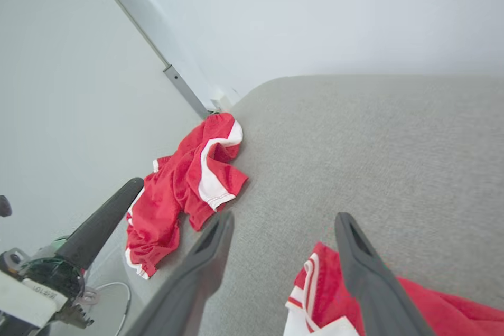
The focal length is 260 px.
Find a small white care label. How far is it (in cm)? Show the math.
Position in the image: (40, 288)
Edge pixels: (31, 279), (63, 305)
Size in pixels = √((63 - 31)² + (305 - 279)²) = 41 px
Real size ≈ 2.8 cm
Depth = focal length × real size / size in pixels = 260 × 2.8 / 41 = 17.8 cm
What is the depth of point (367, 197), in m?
0.261
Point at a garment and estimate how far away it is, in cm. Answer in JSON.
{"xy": [195, 183], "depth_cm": 37.0}
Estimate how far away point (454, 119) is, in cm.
28.3
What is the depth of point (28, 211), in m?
0.860
